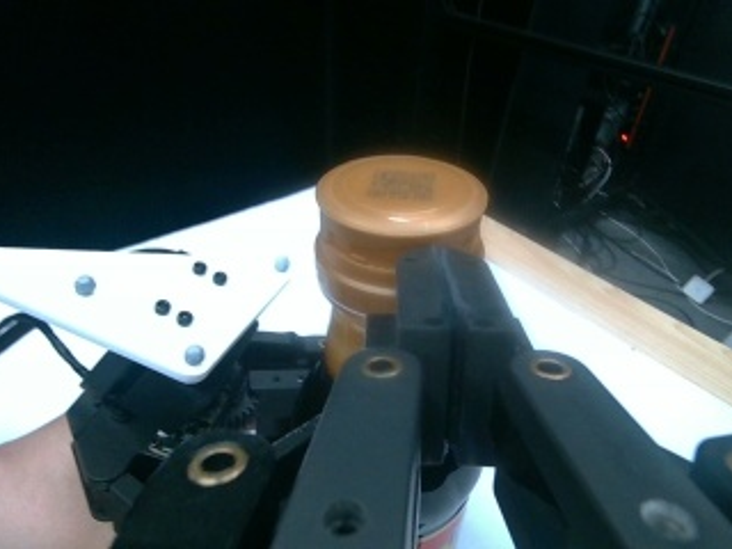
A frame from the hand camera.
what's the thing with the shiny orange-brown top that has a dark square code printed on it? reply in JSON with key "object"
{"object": "bottle"}
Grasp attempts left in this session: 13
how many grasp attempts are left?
13 attempts
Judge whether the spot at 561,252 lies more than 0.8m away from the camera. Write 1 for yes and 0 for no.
1
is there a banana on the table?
No, no banana in view
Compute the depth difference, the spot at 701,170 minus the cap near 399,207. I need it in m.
Around 1.46m deeper.
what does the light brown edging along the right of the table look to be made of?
Wood
